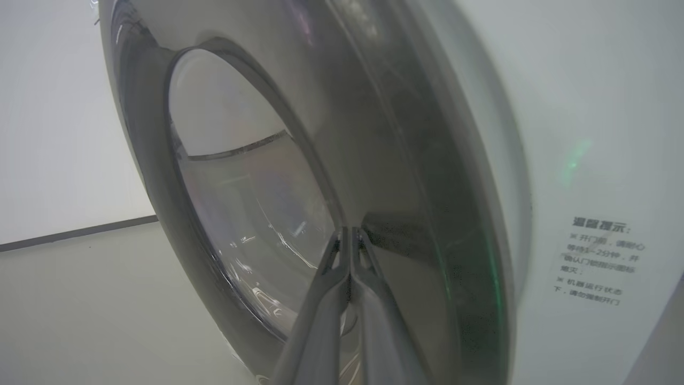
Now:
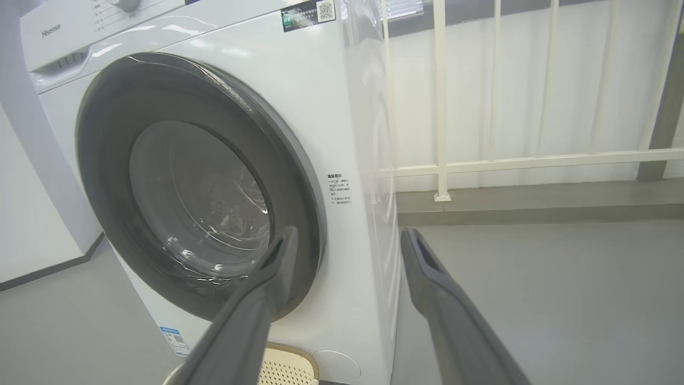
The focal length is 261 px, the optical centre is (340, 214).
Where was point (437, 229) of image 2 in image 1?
hidden
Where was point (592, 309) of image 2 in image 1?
out of view
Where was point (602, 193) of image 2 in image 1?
out of view
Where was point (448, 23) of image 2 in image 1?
out of view
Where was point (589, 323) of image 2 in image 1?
out of view
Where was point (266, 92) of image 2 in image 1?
out of view
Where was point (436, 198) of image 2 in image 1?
hidden
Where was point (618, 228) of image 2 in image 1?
out of view
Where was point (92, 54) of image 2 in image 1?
out of view
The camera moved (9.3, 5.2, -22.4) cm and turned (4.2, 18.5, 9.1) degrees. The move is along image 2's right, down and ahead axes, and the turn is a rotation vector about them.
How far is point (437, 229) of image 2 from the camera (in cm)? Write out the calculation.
In image 1: hidden, so can't triangulate
Depth by eye ≈ 116.9 cm
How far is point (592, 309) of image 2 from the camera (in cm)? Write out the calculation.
In image 1: out of view, so can't triangulate
Depth by eye ≈ 65.7 cm
